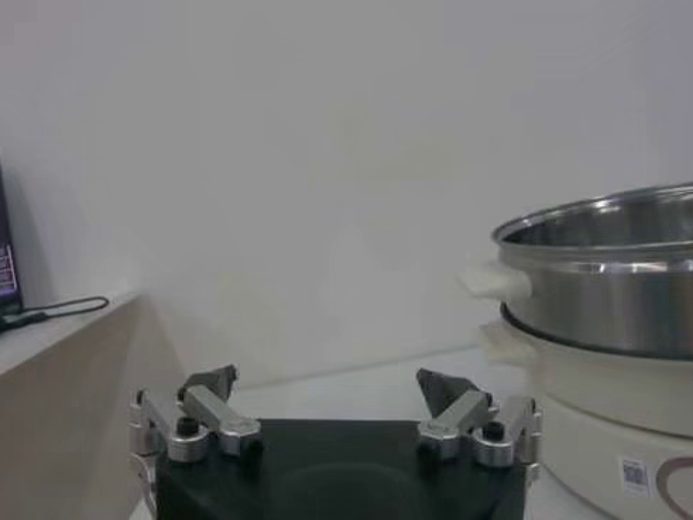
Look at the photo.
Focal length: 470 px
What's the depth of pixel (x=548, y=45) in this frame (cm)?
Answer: That's 69 centimeters.
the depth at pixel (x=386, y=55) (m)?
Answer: Roughly 0.70 meters from the viewpoint.
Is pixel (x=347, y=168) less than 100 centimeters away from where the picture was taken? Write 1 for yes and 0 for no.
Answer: 1
